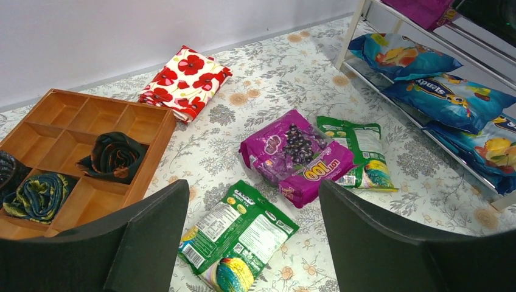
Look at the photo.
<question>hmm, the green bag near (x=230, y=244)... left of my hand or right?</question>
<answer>left</answer>
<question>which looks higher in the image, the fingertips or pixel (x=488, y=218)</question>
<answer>the fingertips</answer>
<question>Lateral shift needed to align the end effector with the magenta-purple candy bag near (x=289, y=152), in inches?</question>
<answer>right by 2.1 inches</answer>
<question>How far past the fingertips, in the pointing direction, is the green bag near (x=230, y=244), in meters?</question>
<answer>approximately 0.060 meters</answer>
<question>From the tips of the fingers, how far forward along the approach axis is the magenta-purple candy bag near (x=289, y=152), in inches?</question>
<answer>approximately 8.2 inches</answer>
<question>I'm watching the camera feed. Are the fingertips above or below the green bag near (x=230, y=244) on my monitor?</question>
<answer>above</answer>
